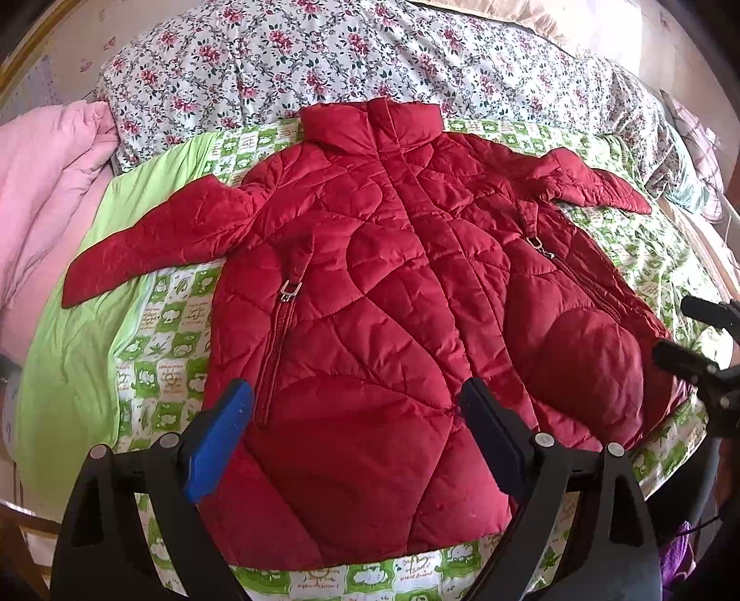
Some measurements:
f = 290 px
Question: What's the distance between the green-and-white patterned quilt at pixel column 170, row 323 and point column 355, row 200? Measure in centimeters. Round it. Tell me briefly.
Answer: roughly 29 cm

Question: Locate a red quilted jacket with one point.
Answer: column 370, row 277

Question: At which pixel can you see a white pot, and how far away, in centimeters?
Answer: I can't answer that: there isn't a white pot in the photo.

